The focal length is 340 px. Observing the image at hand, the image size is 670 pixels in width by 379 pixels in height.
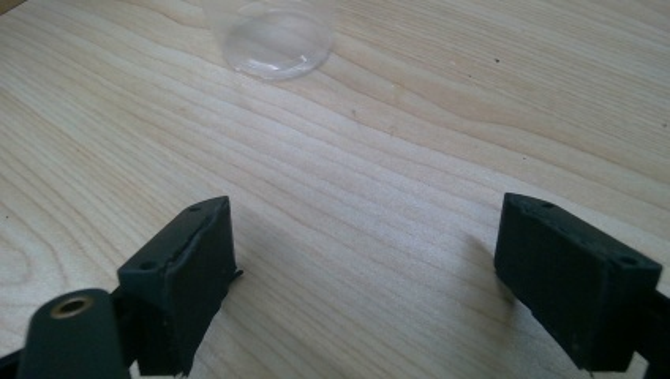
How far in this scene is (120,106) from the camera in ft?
0.440

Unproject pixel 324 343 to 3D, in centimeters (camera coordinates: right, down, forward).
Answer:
(-0.2, 4.1, 9.2)

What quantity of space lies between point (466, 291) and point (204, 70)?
13.0 cm

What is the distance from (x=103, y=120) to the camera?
13.1cm

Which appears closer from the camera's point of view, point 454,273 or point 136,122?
point 454,273

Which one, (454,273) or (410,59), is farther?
(410,59)

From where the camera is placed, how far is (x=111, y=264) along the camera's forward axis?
103 mm

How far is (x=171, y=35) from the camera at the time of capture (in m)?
0.155

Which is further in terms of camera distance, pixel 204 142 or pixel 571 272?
pixel 204 142

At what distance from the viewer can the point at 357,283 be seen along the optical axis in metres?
0.100

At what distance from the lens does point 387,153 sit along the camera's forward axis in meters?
0.123

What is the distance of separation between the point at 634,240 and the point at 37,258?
18.5 centimetres

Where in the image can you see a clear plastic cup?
[277, 40]

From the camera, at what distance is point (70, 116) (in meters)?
0.132

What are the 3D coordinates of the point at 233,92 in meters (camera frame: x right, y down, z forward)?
(-0.040, -0.039, 0.137)

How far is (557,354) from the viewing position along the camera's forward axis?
9.1 cm

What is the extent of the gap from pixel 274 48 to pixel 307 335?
0.116 m

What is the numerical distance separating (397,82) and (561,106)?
65 mm
